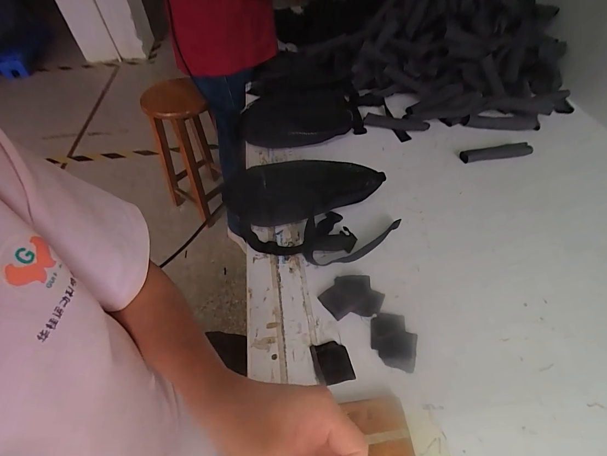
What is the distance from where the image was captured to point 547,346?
1.424ft

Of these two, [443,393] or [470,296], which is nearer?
[443,393]

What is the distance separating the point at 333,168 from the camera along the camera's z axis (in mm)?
615

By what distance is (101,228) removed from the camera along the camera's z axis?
0.878ft

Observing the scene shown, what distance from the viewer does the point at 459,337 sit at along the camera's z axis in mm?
447

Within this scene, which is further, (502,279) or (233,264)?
(233,264)

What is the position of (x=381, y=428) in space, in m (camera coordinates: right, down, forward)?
(0.091, 0.233, 0.366)

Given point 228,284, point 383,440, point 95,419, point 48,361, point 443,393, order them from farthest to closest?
point 228,284
point 443,393
point 383,440
point 95,419
point 48,361

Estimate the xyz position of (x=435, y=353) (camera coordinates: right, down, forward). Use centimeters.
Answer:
(18.2, 17.2, 43.3)

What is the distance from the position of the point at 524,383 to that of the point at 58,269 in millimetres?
516

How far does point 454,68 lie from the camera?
817 mm

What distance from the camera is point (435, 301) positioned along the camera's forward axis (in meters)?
0.485

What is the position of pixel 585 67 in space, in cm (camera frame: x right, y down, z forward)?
(77.4, -44.1, 86.6)

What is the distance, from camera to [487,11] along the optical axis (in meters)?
0.825

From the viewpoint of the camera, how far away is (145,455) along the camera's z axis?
25.5 cm

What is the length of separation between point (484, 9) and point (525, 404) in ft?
2.961

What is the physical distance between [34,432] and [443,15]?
3.580 ft

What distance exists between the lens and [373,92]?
0.870 metres

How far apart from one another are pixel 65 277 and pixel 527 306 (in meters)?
0.570

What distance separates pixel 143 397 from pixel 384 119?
74.5 centimetres

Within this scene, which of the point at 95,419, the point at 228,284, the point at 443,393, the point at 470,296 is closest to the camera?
the point at 95,419

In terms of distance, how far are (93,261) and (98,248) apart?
14 millimetres

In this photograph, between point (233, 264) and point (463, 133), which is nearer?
point (463, 133)
